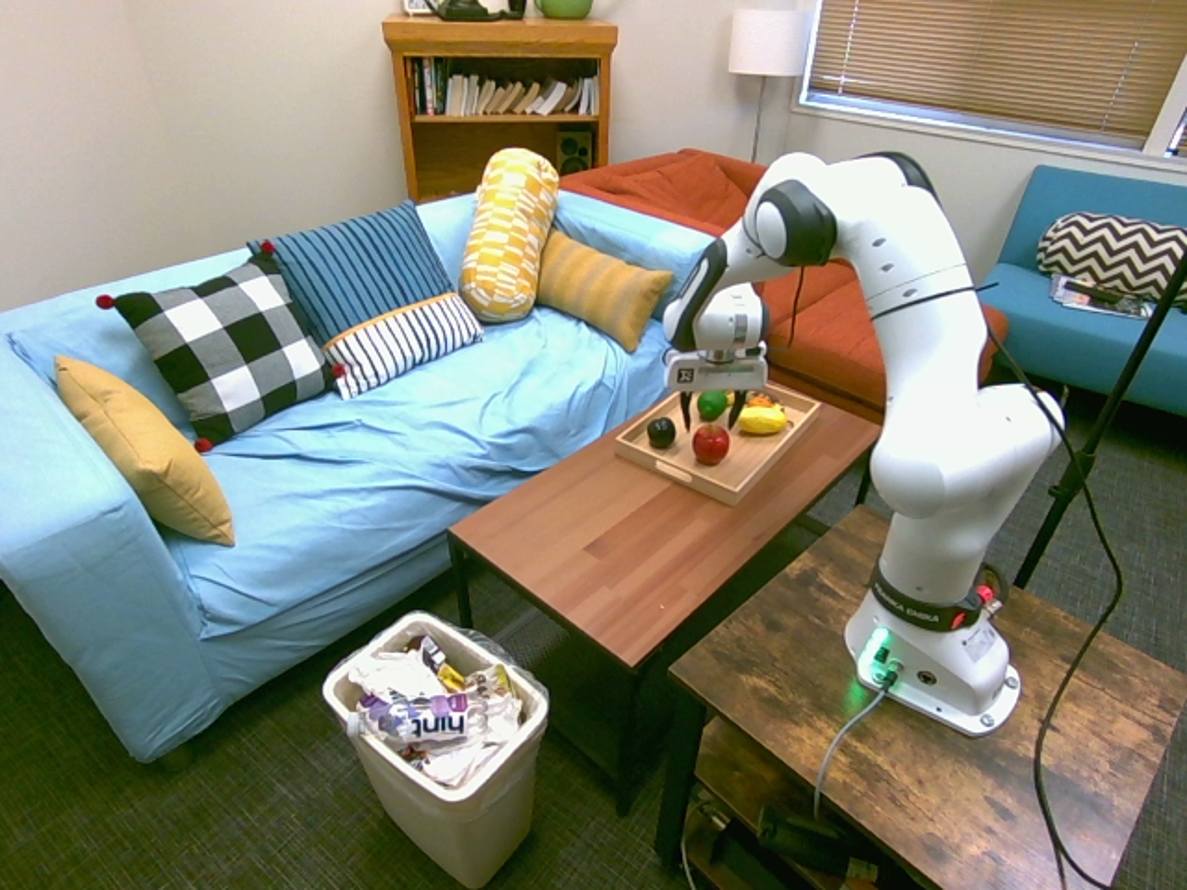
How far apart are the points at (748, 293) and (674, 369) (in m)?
0.213
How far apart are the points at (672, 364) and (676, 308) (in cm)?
17.6
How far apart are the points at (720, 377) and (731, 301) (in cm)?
20.3
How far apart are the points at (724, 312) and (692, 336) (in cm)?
7.0
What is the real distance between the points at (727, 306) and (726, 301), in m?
0.015
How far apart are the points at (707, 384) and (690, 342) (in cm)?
21.1
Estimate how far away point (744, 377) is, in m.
1.431
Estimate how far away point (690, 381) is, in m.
1.428
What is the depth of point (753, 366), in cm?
141.9
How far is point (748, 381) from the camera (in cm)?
143.6
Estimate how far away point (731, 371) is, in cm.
142.6
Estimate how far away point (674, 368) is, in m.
1.410
